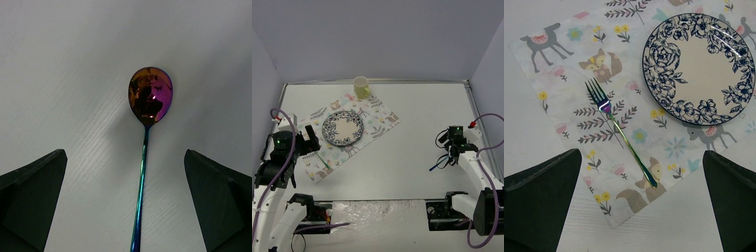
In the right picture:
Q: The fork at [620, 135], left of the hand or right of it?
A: Left.
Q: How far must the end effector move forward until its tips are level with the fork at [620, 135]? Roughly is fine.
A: 13 centimeters.
